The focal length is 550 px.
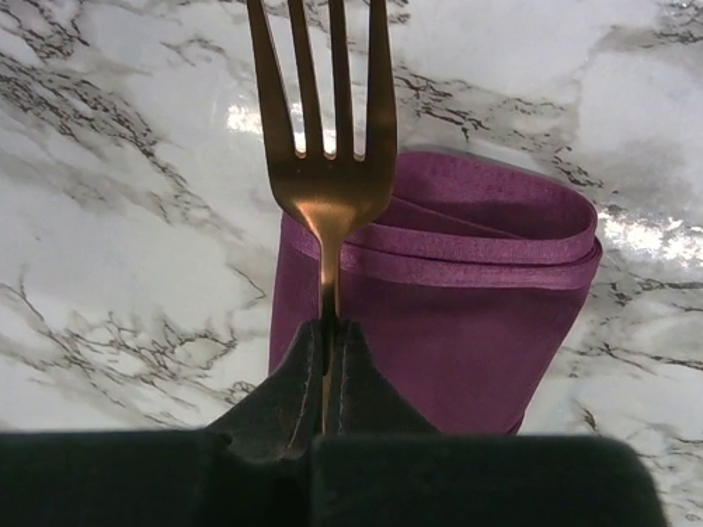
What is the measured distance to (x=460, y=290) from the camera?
154 mm

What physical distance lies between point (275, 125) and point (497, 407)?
0.113 m

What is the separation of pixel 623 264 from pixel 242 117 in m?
0.121

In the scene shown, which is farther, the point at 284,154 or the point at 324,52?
the point at 324,52

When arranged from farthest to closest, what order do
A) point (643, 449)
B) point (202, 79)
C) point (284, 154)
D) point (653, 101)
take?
point (643, 449), point (202, 79), point (653, 101), point (284, 154)

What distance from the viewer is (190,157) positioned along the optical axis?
0.178m

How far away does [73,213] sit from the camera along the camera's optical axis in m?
0.202

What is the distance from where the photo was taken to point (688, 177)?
0.143 m

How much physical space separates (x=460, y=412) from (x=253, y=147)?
10.6cm

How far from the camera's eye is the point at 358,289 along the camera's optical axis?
159 mm

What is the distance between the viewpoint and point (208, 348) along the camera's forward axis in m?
0.217

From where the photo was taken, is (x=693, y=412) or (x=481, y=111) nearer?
(x=481, y=111)

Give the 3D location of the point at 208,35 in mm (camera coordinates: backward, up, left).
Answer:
(-157, 65, 41)

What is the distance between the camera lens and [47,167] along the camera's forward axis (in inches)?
7.66

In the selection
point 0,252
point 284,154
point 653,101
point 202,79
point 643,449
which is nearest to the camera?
point 284,154

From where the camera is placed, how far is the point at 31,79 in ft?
0.587

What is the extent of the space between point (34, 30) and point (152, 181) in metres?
0.057

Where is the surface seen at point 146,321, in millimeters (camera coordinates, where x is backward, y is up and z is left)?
(-219, -23, 81)

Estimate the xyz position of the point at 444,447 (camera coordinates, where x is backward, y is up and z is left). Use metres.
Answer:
(-0.033, -0.011, -0.006)

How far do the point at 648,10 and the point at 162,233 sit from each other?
0.527 ft

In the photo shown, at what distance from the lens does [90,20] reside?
164 mm

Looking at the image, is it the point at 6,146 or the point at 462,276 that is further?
the point at 6,146
